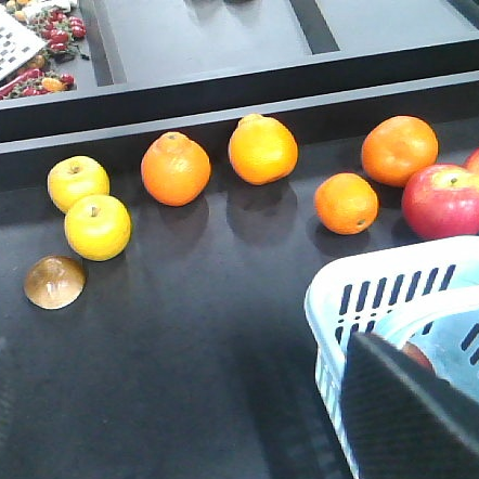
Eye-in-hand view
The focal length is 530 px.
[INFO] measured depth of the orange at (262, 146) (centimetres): 68.9
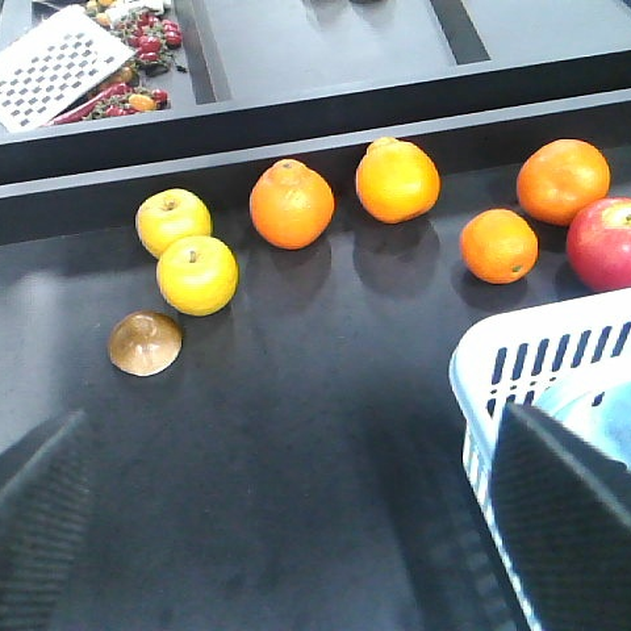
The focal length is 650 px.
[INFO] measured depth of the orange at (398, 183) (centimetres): 68.9
